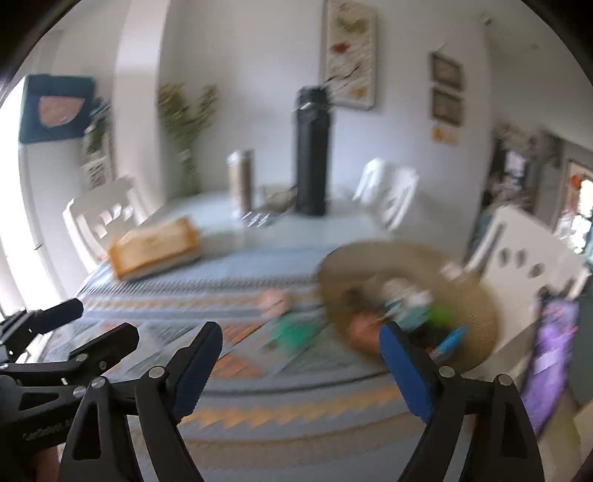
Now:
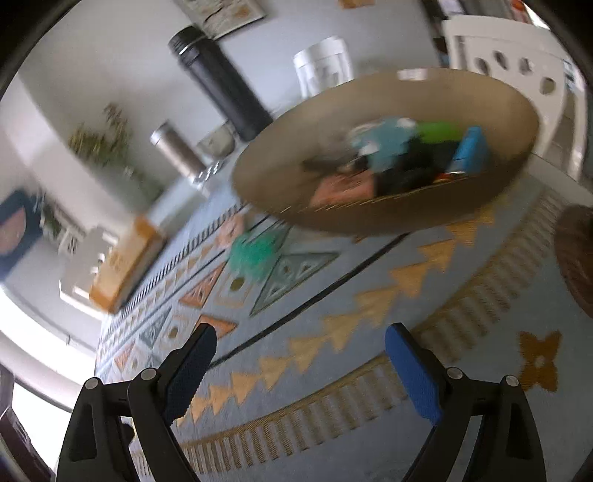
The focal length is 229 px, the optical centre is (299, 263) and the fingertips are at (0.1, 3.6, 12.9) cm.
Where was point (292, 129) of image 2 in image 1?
[359, 257]
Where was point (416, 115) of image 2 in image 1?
[436, 292]
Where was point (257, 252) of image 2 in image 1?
[295, 333]
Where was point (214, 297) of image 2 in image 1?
[248, 344]
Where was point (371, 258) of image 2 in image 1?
[370, 376]
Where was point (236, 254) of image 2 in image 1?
[275, 323]
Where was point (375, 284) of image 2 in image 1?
[366, 391]
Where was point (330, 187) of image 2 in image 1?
[361, 326]
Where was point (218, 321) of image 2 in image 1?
[248, 364]
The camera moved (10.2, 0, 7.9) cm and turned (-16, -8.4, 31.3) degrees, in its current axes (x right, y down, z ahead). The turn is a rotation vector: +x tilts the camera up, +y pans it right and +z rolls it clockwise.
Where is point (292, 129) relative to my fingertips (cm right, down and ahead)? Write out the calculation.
Same point in image 1: (359, 257)
Lens distortion: large, but it mostly cancels out here
Without the rotation = (359, 257) rotated by (16, 8.4, -31.3) degrees = (369, 147)
Disparity in x = 369 − 292 = 77 px
Pixels from centre = 369 − 299 = 70 px
Depth = (focal length × move right − pixels from centre × move ahead) ÷ disparity = (229 × 10.2 − 70 × 7.9) ÷ 77 = (2335.8 − 553) ÷ 77 = 1782.8 ÷ 77 = 23.2 cm
Right of the camera ≈ -0.7 cm
Down from the camera ≈ -15.5 cm
Offset = (right, down, depth) − fingertips = (-0.7, -15.5, 23.2) − (0.1, 3.6, 12.9) = (-0.8, -19.1, 10.3) cm
Between the fingers? no
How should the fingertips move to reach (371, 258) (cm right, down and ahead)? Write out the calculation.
Same point in image 1: (370, 376)
Lens distortion: too large to triangulate
Depth ≈ 15.2 cm
Right of the camera ≈ 5.0 cm
Down from the camera ≈ -0.3 cm
Offset = (right, down, depth) − fingertips = (5.0, -0.3, 15.2) − (0.1, 3.6, 12.9) = (4.9, -3.9, 2.3) cm
Between the fingers? no
